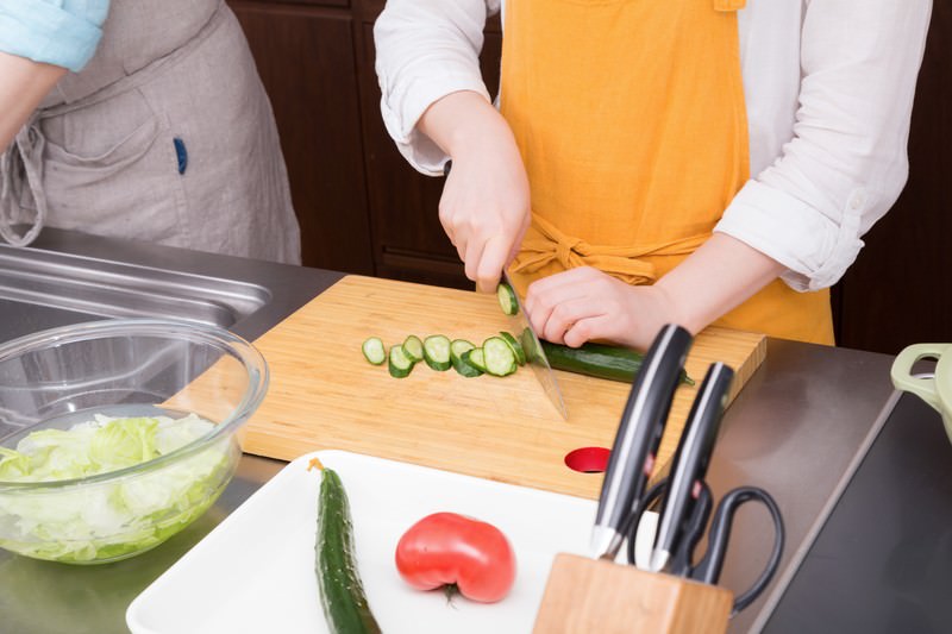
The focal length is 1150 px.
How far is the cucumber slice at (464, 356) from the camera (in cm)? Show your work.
Opposite edges: (466, 340), (466, 377)
Actual size across the line of sight ~ 4.3 cm
Apparent size = 377 - 340 = 37 px
Distance from the camera = focal length * actual size / apparent size = 1150 * 4.3 / 37 = 133.6 cm
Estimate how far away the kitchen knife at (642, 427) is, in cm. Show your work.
Opposite edges: (674, 324), (599, 558)
Actual size across the line of sight ~ 12.7 cm
Apparent size = sqrt((674 - 599)**2 + (558 - 324)**2) = 246 px
Distance from the camera = focal length * actual size / apparent size = 1150 * 12.7 / 246 = 59.4 cm
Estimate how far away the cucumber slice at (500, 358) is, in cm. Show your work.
Opposite edges: (499, 336), (499, 376)
Actual size across the line of sight ~ 4.6 cm
Apparent size = 376 - 336 = 40 px
Distance from the camera = focal length * actual size / apparent size = 1150 * 4.6 / 40 = 132.2 cm
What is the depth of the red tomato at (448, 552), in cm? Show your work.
Opposite edges: (394, 558), (515, 558)
Actual size across the line of sight ~ 9.7 cm
Apparent size = 515 - 394 = 121 px
Distance from the camera = focal length * actual size / apparent size = 1150 * 9.7 / 121 = 92.2 cm
